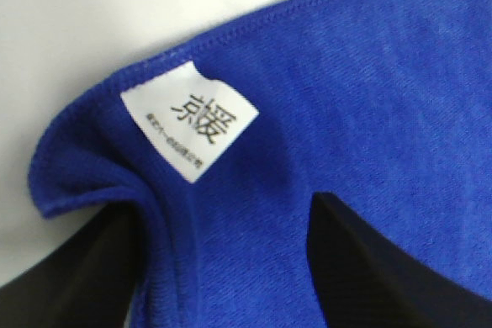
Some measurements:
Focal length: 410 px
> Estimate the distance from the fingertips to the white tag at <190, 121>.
Estimated at 1.2 inches.
